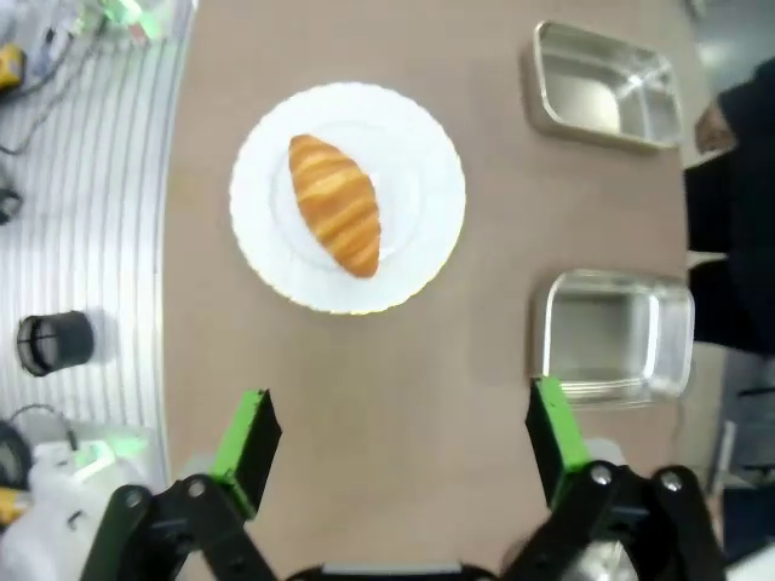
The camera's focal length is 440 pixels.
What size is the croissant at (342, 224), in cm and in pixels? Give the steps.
Real span ≈ 12.7 cm
Edge pixels: (323, 141), (354, 277)
Apparent span = √((354 - 323)² + (277 - 141)²) = 139 px
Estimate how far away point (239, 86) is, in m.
0.399
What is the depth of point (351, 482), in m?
0.412
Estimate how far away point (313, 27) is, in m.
0.403
